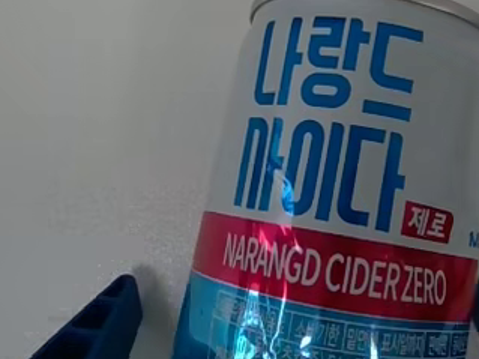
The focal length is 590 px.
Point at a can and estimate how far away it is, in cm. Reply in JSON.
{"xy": [326, 322], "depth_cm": 9.1}
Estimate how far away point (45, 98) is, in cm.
14.8
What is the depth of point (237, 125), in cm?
10.8
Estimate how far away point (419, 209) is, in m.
0.097
